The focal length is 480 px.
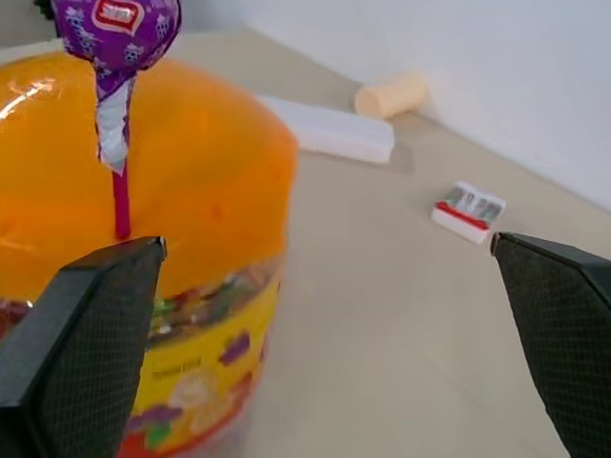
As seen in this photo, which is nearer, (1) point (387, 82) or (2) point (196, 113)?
(2) point (196, 113)

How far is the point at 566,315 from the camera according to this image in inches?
2.99

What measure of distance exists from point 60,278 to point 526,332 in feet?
0.269

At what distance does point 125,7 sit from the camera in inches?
3.67

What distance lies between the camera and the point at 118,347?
7.7 centimetres

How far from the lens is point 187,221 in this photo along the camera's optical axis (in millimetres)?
132

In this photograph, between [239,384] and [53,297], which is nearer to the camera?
[53,297]

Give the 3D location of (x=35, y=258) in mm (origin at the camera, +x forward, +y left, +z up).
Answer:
(124, 70, -8)

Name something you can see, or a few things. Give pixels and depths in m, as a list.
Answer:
- standing lollipop (113, 10): 0.093 m

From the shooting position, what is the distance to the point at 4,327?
0.137m

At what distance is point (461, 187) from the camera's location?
51.4cm

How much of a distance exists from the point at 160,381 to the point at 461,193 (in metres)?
0.416

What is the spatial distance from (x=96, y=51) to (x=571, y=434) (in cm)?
11.0

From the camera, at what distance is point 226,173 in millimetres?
144

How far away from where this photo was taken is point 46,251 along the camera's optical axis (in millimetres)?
123

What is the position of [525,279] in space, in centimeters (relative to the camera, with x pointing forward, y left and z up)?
(9.1, -4.2, -1.0)

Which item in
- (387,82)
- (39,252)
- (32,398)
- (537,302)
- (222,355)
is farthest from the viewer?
(387,82)
